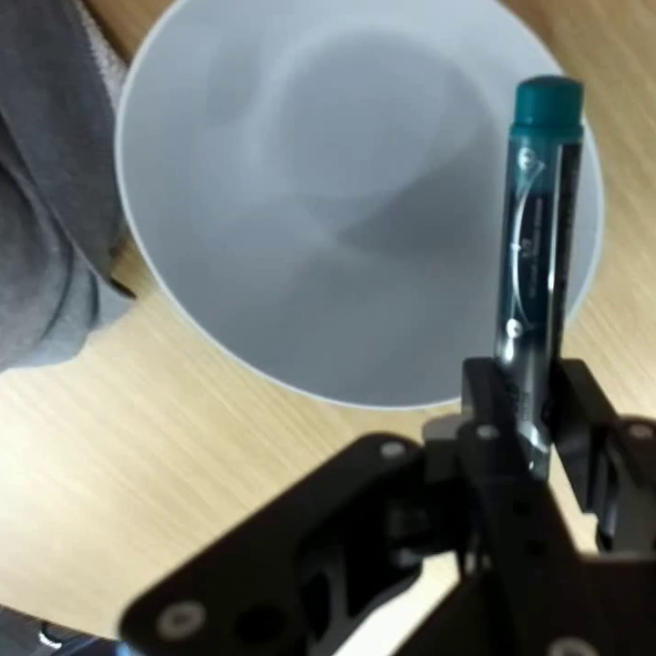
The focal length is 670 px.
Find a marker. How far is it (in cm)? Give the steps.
Pixel: (538, 237)
Edges: (500, 275), (566, 279)
Span in pixels = sqrt((566 - 500)^2 + (279 - 275)^2) = 66 px
Actual span: about 1.4 cm
Depth = focal length * actual span / span in pixels = 670 * 1.4 / 66 = 14.2 cm
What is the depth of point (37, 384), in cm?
40.9
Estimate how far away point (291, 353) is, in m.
0.284
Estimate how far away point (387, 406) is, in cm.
27.1
